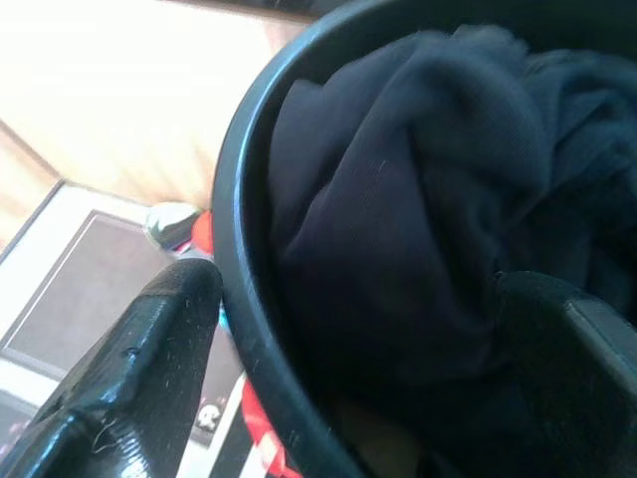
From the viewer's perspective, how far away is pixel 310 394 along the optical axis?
0.094 meters

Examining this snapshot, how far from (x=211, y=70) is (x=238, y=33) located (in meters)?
0.077

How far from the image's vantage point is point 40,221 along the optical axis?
892mm

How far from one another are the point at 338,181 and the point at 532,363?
0.214 ft

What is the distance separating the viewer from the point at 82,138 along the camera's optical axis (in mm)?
769

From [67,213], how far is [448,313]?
1.047 meters

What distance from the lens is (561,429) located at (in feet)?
0.240

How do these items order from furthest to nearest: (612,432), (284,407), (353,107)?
1. (353,107)
2. (284,407)
3. (612,432)

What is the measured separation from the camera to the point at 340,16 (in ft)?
0.606

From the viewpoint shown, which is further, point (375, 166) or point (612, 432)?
point (375, 166)

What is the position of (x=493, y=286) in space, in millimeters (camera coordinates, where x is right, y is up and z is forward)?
(44, -12, 102)

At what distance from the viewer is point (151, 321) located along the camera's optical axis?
0.067 metres

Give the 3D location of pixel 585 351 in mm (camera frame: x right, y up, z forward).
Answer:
(45, -19, 67)

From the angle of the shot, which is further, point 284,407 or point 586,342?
point 284,407

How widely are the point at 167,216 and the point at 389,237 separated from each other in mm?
855

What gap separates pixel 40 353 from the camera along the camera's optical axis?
81.5 centimetres

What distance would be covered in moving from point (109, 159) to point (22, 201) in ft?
0.748

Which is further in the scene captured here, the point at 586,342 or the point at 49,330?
the point at 49,330

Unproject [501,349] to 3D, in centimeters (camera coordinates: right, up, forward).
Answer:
(4.7, -2.8, 10.2)

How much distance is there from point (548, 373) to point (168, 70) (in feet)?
1.798

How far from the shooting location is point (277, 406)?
9.2 cm

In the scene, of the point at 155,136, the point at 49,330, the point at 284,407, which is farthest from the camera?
the point at 49,330

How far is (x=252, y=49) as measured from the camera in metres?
0.430
